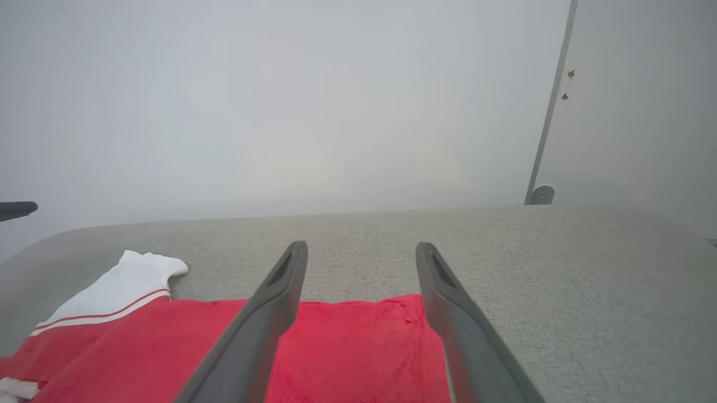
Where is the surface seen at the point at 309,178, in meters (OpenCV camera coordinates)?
(-0.098, -0.084, 0.545)

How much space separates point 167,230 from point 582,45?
0.71m

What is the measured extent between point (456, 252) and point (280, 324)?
0.26 metres

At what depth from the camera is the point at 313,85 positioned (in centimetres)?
45.4

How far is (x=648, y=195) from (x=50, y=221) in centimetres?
135.8

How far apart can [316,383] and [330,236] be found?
0.18 m

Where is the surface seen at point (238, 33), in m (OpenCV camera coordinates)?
(-0.179, -0.278, 0.403)

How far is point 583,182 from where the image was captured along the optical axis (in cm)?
54.9

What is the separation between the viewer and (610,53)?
15.99 inches

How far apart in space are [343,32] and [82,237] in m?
0.57

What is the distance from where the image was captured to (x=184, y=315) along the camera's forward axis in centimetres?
26.0

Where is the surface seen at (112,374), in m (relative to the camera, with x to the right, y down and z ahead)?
(-0.203, 0.127, 0.217)

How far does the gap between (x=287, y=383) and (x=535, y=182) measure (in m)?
0.58

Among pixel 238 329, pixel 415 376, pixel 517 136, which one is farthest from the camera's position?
pixel 517 136

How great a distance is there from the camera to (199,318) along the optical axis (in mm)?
257

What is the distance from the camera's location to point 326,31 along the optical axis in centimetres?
40.2

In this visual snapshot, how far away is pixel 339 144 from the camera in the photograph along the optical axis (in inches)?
20.02

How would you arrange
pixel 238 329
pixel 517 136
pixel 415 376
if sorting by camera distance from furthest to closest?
pixel 517 136 > pixel 415 376 > pixel 238 329

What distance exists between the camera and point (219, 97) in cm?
46.7

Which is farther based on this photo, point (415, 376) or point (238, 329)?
point (415, 376)

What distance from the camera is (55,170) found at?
1.840 feet

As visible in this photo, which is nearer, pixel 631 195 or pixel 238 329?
pixel 238 329

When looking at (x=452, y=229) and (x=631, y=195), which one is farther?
(x=631, y=195)
